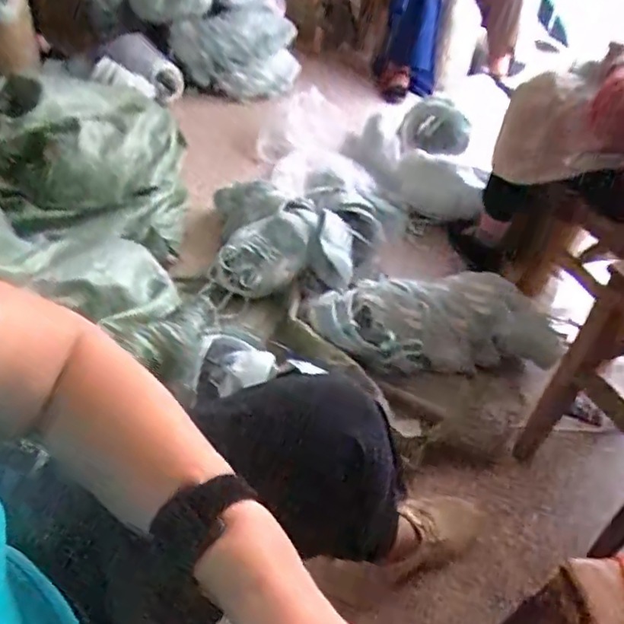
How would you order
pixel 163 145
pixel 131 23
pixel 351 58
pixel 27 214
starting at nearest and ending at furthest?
pixel 27 214 → pixel 163 145 → pixel 131 23 → pixel 351 58

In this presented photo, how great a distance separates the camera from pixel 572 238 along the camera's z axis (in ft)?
3.841

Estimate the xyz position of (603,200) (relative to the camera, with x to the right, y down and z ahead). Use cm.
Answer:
(56.9, -21.7, 106.4)

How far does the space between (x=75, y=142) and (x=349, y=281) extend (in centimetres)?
69.9

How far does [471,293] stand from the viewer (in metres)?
1.142

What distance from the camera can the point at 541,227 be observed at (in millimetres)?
1286

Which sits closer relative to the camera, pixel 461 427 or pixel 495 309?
pixel 461 427

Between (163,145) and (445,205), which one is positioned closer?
(163,145)

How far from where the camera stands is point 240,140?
192.4 cm

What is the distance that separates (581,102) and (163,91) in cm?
152.7

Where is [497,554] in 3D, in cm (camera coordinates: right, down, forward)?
(28.3, 37.0, 83.4)

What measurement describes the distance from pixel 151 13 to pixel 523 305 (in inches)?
73.33

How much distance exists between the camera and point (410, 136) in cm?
179.4

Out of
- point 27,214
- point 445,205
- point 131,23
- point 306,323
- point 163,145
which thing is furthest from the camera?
point 131,23

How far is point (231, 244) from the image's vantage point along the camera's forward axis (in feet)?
4.124

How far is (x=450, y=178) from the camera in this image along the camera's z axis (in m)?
1.520

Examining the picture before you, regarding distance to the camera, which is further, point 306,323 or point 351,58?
point 351,58

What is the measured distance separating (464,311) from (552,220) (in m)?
0.351

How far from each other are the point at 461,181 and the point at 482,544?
980 mm

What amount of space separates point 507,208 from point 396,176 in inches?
17.94

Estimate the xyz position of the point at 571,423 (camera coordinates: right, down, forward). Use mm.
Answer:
(506, 217, 1063)

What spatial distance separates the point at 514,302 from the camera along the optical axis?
3.709ft

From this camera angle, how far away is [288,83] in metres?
2.272
